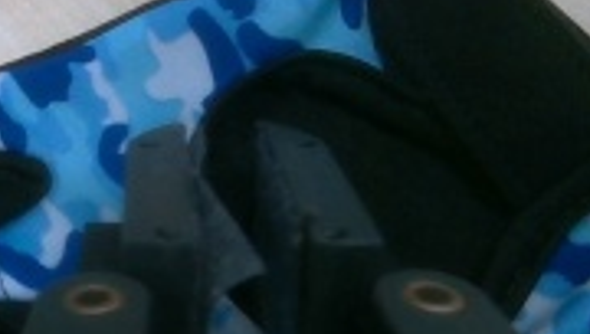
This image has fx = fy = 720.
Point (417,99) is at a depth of 0.110 m.
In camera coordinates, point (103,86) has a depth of 0.098 m.
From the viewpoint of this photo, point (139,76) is 0.100 m away.
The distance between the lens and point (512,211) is 0.103 m.
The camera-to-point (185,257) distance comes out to 0.071 m.
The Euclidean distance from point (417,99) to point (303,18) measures 0.021 m.
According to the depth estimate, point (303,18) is 0.109 m from the camera.
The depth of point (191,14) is 0.102 m.
